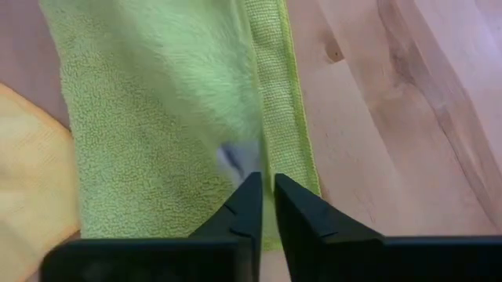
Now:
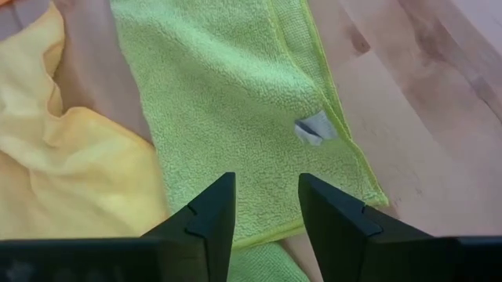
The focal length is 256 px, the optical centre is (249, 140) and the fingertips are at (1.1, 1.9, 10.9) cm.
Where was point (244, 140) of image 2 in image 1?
[189, 142]
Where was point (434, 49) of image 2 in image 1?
[405, 71]
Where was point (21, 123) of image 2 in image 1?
out of view
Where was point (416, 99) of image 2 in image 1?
[382, 120]
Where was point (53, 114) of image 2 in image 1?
out of view
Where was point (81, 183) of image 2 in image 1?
out of view
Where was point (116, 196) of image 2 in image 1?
[10, 195]
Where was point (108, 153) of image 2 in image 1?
[8, 136]
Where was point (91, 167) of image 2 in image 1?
out of view
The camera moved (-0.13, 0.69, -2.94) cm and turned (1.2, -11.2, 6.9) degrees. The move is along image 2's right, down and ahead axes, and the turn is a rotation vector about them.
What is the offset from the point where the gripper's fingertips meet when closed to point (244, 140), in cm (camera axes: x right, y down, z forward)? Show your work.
In image 1: (189, 142)
Lens distortion: small
With the camera's turn undone = (189, 142) rotated by (-1.2, 11.2, -6.9) degrees = (241, 151)
Shift in y = 151 - 140 = 11 px
Pixels from centre = 151 - 140 = 11 px
Depth = (focal length * move down - pixels from centre * move ahead) / shift = (256 * 0.69 - 11 * (-2.94)) / 11 = (176.64 - (-32.34)) / 11 = 208.98 / 11 = 19.0 cm
Right of the camera = (x - centre x) * depth / focal length = (244 - 249) * 19.0 / 256 = -0.4 cm
Down from the camera = (y - centre y) * depth / focal length = (140 - 140) * 19.0 / 256 = 0.0 cm
Offset = (right, down, depth) - fingertips = (-0.4, 0.0, 19.0) - (1.1, 1.9, 10.9) = (-1.5, -1.9, 8.1) cm
If I closed now, would that point be between the fingertips? no
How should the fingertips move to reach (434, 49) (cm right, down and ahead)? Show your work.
In image 1: (405, 71)
Lens distortion: small
With the camera's turn undone = (405, 71) rotated by (-1.2, 11.2, -6.9) degrees = (471, 42)
Shift in x = 471 - 434 = 37 px
Pixels from centre = 471 - 249 = 222 px
Depth = (focal length * move right - pixels from centre * move ahead) / shift = (256 * (-0.13) - 222 * (-2.94)) / 37 = (-33.28 - (-652.68)) / 37 = 619.4 / 37 = 16.7 cm
Right of the camera ~ 12.2 cm
Down from the camera ~ -6.0 cm
Offset = (right, down, depth) - fingertips = (12.2, -6.0, 16.7) - (1.1, 1.9, 10.9) = (11.1, -7.9, 5.8) cm
If I closed now, would that point be between the fingertips? no
